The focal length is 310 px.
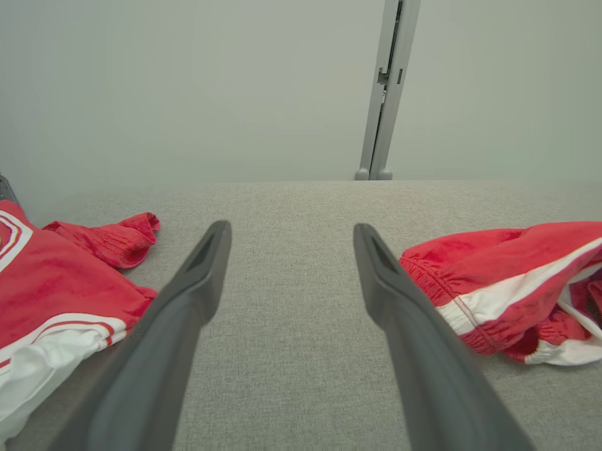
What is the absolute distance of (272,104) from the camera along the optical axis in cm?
73.1

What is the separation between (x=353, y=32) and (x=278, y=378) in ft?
2.35

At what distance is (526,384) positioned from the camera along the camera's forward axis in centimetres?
22.7

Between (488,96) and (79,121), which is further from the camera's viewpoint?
(488,96)

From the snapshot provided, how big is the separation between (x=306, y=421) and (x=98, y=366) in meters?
0.15

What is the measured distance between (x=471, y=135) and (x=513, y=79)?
6.20 inches

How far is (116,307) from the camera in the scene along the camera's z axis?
216mm

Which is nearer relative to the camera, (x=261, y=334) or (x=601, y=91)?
(x=261, y=334)

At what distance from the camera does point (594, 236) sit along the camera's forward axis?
235mm

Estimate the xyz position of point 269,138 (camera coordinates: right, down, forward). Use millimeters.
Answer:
(-80, -226, 776)

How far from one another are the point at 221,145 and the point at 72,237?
1.726ft

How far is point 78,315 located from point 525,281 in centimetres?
31.4

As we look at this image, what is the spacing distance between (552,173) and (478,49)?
0.46 meters

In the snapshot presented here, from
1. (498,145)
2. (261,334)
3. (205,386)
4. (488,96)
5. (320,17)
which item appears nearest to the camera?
(205,386)

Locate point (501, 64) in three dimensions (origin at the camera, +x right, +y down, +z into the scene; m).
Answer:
(0.485, -0.390, 0.736)

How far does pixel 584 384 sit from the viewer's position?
0.23 meters

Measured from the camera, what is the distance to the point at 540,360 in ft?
0.74

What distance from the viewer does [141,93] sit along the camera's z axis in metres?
0.68

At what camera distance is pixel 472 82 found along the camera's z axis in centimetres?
75.4

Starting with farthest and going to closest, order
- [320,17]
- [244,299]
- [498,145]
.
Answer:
[498,145], [320,17], [244,299]

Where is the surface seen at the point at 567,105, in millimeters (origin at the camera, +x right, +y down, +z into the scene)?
(702, -316, 805)

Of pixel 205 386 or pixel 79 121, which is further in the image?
pixel 79 121

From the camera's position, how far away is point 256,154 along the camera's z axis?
0.79 m
